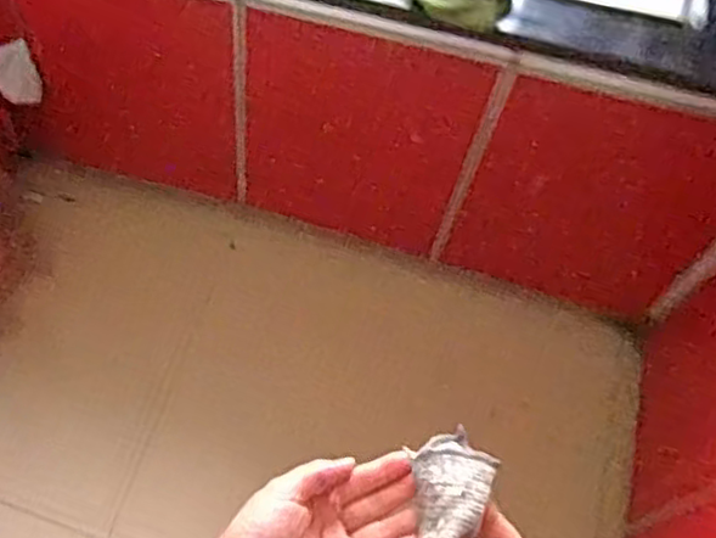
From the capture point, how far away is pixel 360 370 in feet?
5.039

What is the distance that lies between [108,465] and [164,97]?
26.88 inches

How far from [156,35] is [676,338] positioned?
1074 millimetres

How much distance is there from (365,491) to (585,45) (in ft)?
2.581

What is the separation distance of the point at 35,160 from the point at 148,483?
2.037 feet

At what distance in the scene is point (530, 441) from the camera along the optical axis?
61.06 inches

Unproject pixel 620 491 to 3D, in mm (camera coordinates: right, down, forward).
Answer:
(458, 398, 1525)

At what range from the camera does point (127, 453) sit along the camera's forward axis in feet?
4.536

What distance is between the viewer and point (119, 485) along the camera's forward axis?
1359 millimetres

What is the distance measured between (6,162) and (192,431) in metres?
0.588

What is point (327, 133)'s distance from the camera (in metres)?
1.392

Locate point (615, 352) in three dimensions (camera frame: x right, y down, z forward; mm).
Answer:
(463, 152, 1558)

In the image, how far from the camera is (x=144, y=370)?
4.682 ft

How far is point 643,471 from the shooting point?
150.5 centimetres

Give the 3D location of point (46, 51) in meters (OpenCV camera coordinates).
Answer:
(-0.547, -0.380, 1.288)

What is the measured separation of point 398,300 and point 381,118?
366 millimetres

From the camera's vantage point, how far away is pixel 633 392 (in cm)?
154.6

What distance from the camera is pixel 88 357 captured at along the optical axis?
1.410m
